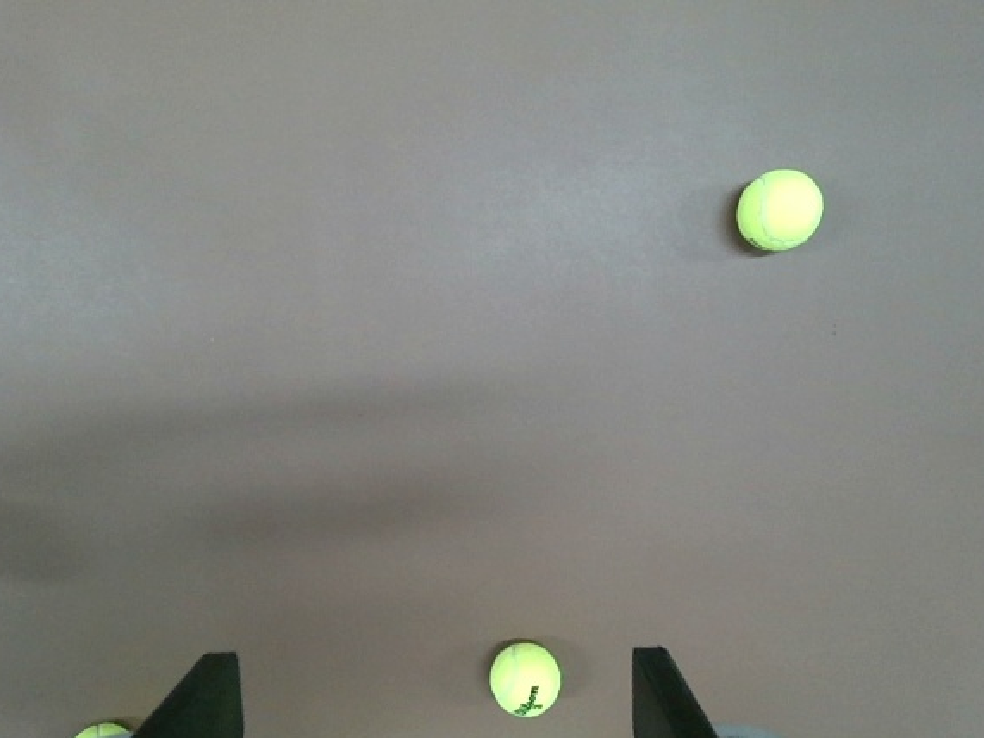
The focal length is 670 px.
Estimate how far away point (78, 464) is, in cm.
65.1
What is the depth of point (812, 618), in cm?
66.8
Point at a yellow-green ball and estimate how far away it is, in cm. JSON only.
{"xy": [781, 202], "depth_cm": 53.5}
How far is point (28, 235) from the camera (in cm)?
60.6
